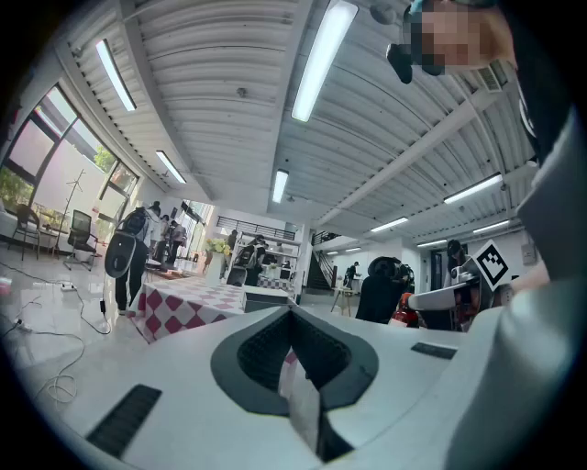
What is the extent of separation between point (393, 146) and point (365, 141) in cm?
45.5

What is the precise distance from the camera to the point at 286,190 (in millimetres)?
3526

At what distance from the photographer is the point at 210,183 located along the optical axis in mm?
3549

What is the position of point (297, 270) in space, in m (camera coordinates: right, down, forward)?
(0.088, 1.179, 4.423)

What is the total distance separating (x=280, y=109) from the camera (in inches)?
52.70

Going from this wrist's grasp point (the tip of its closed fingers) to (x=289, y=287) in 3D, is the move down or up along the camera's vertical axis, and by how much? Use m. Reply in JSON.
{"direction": "down", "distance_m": 0.981}

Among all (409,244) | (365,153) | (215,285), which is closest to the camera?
(215,285)

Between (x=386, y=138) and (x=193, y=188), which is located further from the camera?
(x=193, y=188)

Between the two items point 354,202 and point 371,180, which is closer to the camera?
point 371,180

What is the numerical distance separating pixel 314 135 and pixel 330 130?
0.264 meters

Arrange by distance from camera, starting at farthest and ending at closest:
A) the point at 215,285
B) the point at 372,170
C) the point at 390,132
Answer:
1. the point at 372,170
2. the point at 390,132
3. the point at 215,285

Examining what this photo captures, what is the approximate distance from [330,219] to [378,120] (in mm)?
3606

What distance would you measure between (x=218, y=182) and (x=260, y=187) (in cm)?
132.6

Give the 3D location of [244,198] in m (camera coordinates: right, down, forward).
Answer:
(-1.630, -1.148, 4.252)

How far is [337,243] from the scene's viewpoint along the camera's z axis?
5751 millimetres

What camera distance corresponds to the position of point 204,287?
757 mm

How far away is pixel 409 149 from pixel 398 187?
3.616 ft

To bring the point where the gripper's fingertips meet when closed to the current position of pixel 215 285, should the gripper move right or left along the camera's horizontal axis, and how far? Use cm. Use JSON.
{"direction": "left", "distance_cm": 56.6}

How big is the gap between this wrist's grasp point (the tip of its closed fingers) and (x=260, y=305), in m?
0.558

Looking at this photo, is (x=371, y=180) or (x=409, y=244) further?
(x=409, y=244)

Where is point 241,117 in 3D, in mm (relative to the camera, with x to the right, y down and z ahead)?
(-796, -1757, 1631)

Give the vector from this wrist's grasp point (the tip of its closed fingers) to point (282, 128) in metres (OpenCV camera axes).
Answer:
(-0.205, -1.661, 1.702)

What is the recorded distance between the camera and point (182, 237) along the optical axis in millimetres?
4524

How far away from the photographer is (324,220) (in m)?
4.593

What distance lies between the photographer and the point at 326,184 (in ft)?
9.805

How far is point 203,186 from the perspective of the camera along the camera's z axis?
348.6cm

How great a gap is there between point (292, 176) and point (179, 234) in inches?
190.31
